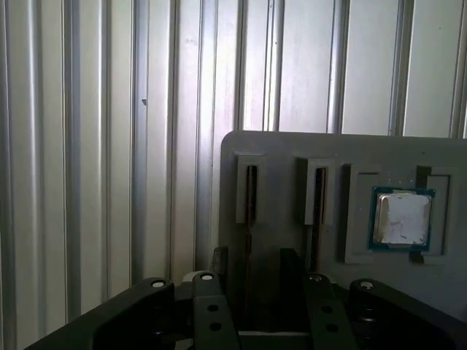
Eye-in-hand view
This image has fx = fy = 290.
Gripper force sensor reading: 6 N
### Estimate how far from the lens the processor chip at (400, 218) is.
16.2cm

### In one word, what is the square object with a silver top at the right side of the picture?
Processor

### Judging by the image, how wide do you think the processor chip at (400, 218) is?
3.3cm

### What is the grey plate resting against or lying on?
A ridged metal surface

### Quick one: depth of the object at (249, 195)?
14.8cm

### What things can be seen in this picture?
A grey plate with two slotted holders, a square chip with a silver top, a ridged metal surface and black gripper fingers.

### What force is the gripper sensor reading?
6 N

